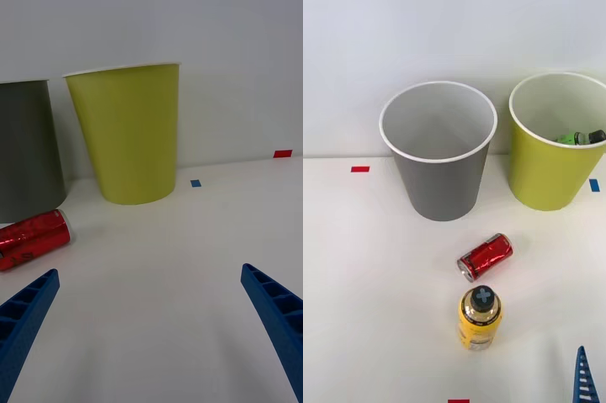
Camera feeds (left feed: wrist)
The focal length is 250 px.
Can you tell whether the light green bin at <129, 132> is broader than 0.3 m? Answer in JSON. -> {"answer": false}
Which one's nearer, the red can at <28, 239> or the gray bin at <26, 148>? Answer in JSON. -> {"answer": "red can"}
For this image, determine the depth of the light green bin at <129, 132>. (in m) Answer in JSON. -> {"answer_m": 0.39}
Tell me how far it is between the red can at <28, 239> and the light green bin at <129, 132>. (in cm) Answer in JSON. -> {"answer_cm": 22}
